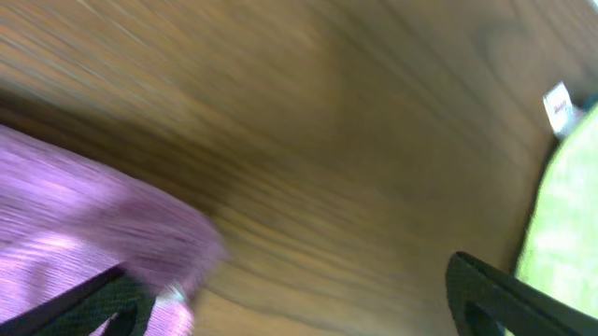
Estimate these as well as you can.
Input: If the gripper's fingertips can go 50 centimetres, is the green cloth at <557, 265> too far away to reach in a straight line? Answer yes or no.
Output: no
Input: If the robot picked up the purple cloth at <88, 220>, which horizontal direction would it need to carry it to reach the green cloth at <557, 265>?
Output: right
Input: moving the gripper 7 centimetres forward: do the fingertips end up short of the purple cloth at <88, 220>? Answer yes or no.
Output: no
